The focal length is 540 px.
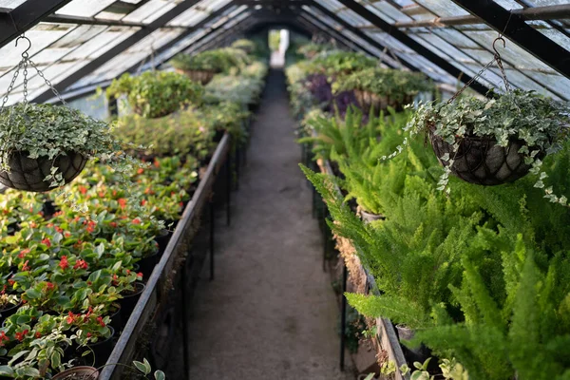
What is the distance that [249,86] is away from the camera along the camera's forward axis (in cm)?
971

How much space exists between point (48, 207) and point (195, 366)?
4.78ft

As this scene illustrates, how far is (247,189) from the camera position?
7367mm

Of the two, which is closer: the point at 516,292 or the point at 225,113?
the point at 516,292

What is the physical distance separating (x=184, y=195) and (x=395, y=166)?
1.54 metres

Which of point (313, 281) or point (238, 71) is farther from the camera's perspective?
point (238, 71)

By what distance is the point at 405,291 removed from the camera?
6.47 feet

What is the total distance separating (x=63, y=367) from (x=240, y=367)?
1.76m

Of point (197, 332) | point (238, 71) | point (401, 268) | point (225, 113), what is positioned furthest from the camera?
point (238, 71)

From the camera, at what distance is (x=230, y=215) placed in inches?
250

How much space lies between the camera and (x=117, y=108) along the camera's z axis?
604 centimetres

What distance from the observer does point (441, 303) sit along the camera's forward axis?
5.54 ft

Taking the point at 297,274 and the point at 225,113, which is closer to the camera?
the point at 297,274

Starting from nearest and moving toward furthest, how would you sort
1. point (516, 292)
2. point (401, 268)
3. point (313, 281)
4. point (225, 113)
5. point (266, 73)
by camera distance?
point (516, 292)
point (401, 268)
point (313, 281)
point (225, 113)
point (266, 73)

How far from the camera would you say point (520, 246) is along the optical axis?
1617mm

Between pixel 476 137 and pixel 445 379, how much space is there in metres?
0.80

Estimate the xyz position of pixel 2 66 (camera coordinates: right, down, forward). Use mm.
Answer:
(-1507, -656, 2906)

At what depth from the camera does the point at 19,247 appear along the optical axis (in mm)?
2652

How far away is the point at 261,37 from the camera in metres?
23.5

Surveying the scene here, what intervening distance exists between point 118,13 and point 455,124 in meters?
2.66

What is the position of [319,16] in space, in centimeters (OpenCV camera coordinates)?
(50, -252, 791)

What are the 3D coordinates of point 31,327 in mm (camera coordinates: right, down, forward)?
(-986, 534, 2121)

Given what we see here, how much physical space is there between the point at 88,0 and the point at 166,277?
1.57m
